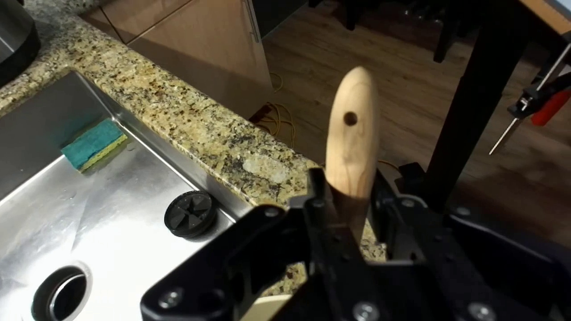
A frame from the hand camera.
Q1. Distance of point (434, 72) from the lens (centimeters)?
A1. 157.0

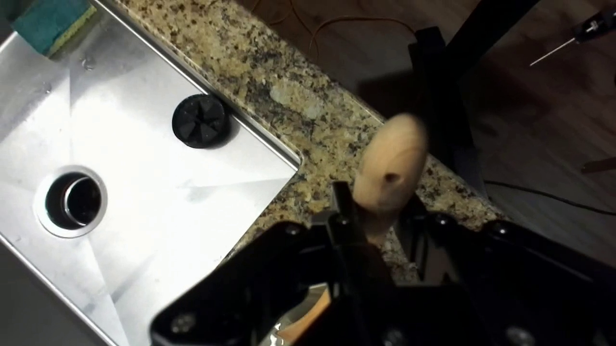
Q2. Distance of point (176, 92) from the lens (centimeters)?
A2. 56.0

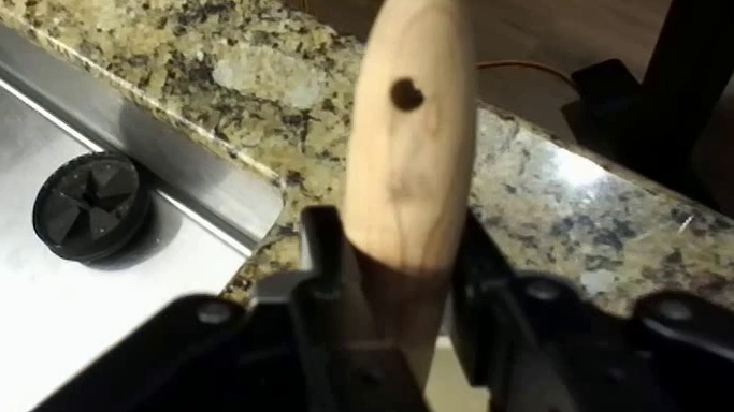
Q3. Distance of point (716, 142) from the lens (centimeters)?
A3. 129.0

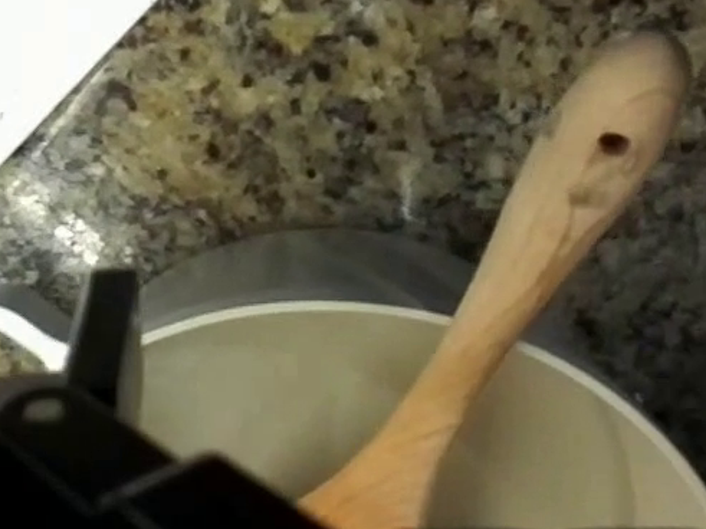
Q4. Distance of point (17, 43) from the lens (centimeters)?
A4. 51.5

